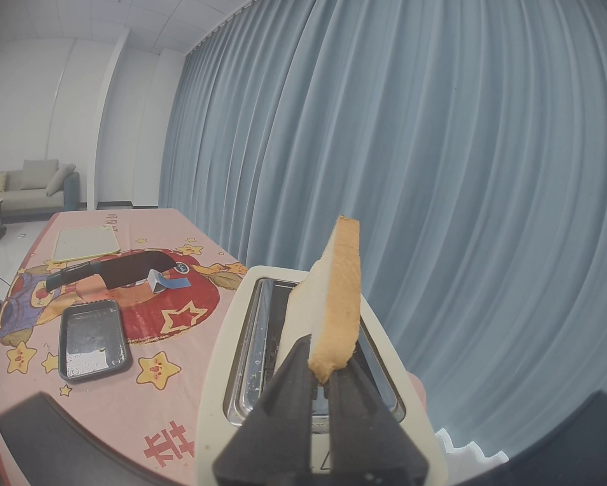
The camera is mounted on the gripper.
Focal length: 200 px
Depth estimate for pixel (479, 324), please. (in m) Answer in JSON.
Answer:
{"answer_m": 0.581}
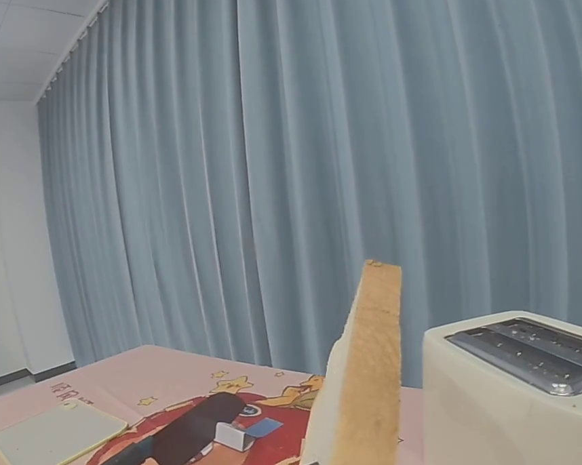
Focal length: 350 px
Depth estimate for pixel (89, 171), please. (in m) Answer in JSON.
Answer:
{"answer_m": 2.437}
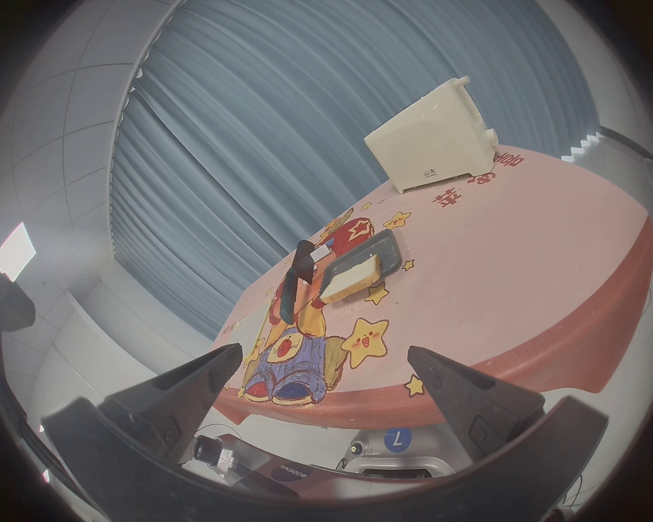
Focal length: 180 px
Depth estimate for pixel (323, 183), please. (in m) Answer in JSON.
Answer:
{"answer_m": 1.039}
